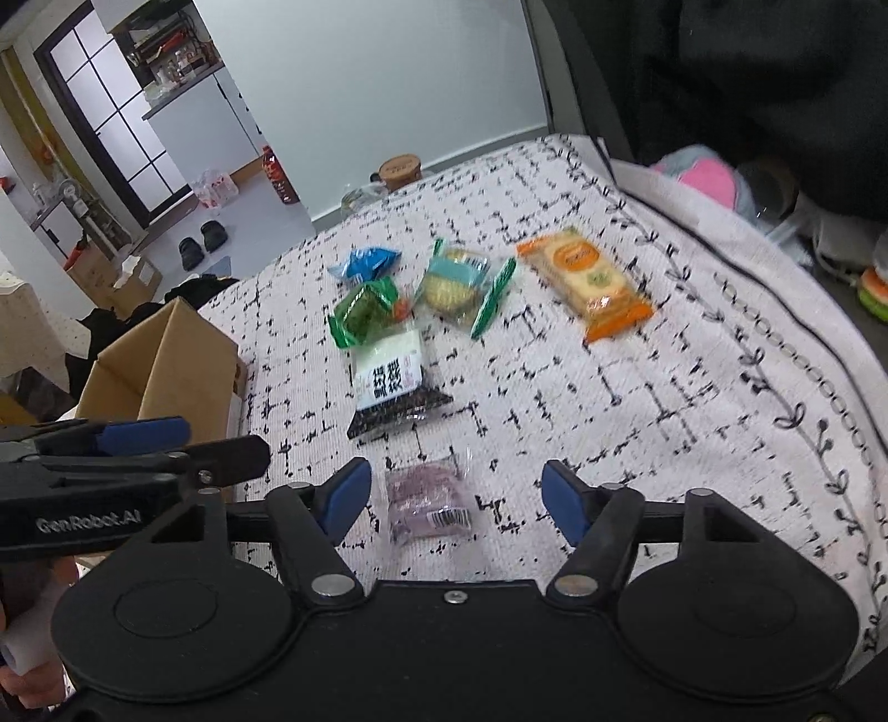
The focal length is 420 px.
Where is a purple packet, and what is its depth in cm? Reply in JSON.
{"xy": [427, 504], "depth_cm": 21.1}
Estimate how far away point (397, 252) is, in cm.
36.3
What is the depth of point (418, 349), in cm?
26.9
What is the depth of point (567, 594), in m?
0.054
